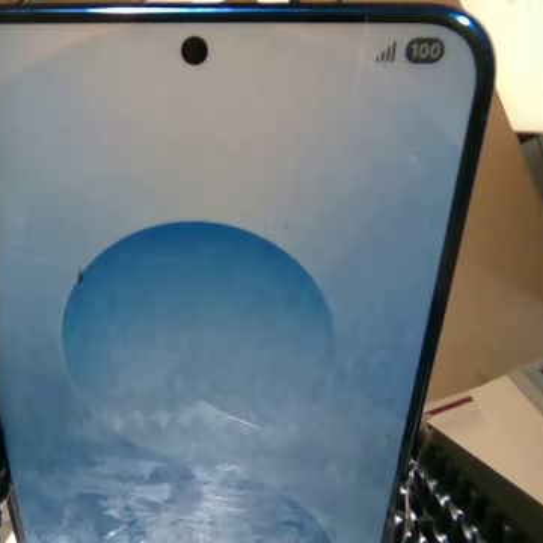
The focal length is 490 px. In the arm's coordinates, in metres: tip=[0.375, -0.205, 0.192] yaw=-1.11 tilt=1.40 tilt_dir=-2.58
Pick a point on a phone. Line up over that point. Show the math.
Phone: at (205, 159)
Going straight down, the gripper lands at: (202, 445)
Gap right in the picture ≈ 0.027 m
Gap up in the picture ≈ 0.010 m
Picture right, in the arm's axes = (cos(yaw), sin(yaw)) = (cos(-1.11), sin(-1.11)) = (0.445, -0.896)
Picture up, in the arm's axes = (-sin(yaw), cos(yaw)) = (0.896, 0.445)
Move = gap right · picture right + gap up · picture up = 0.027 · (0.445, -0.896) + 0.010 · (0.896, 0.445) = (0.021, -0.020) m
Goal = tip + move = (0.375, -0.205) + (0.021, -0.020) = (0.396, -0.225) m
Length of the move = √(0.021² + (-0.020)²) = 0.029 m
Lined up before moving (within 0.02 m)? 0.029 ≥ 0.02, so no
